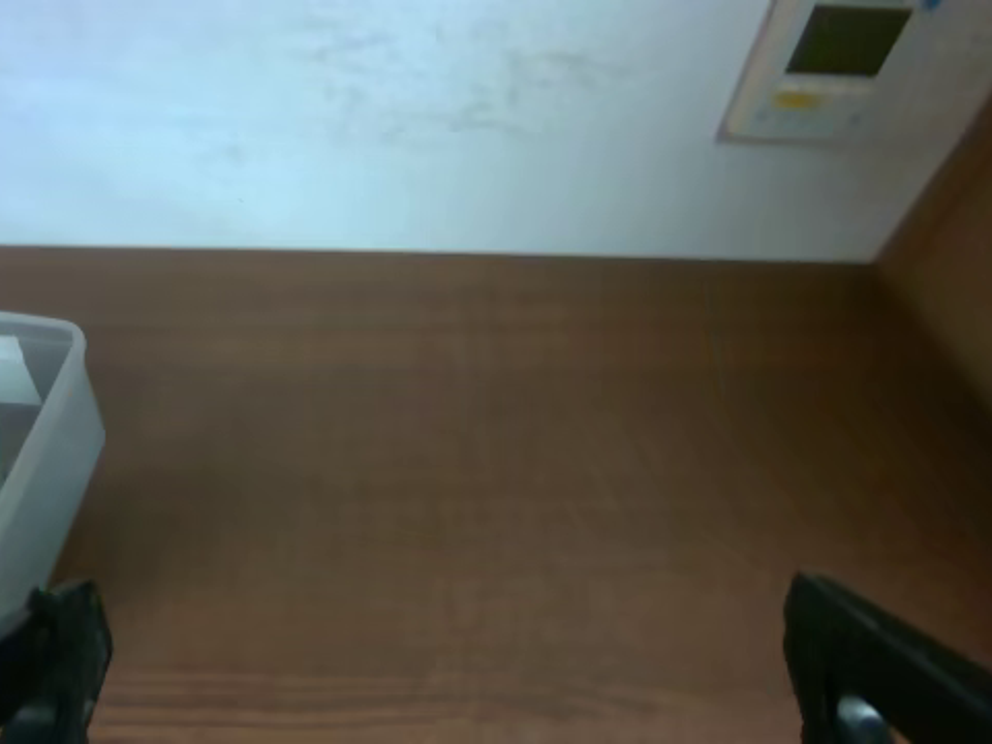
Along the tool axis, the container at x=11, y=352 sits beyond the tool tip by thirty-one centimetres.
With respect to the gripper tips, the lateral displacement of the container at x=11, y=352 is twenty-seven centimetres left.
